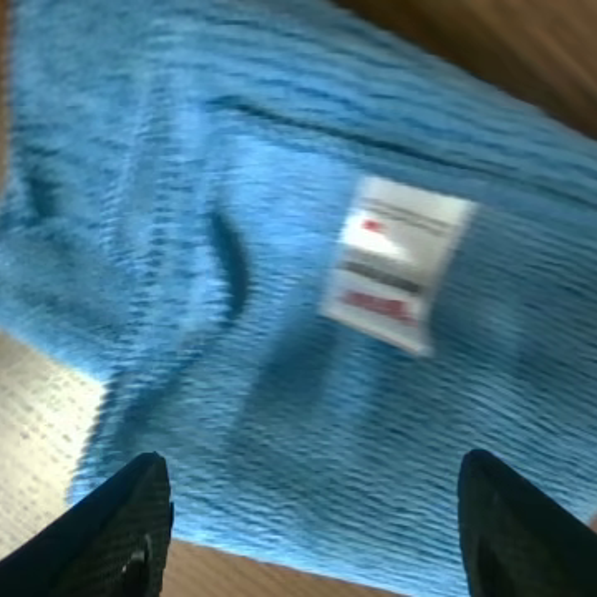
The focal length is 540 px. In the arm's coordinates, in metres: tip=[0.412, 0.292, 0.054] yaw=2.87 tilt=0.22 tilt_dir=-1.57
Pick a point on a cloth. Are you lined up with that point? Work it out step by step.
Cloth: at (324, 456)
Spot straight below the gripper: (315, 417)
Offset right in the image ≈ 0.002 m
Offset up in the image ≈ -0.009 m
Image right, in the arm's axes = (cos(yaw), sin(yaw)) = (cos(2.87), sin(2.87)) = (-0.963, 0.268)
Image up, in the arm's axes = (-sin(yaw), cos(yaw)) = (-0.268, -0.963)
Move = offset right × image right + offset up × image up = 0.002 × (-0.963, 0.268) + (-0.009) × (-0.268, -0.963) = (0.000, 0.009) m
Goal = tip + move = (0.412, 0.292) + (0.000, 0.009) = (0.412, 0.301) m
Length of the move = √(0.000² + 0.009²) = 0.009 m
Lined up (within 0.02 m)? 0.009 < 0.02, so yes
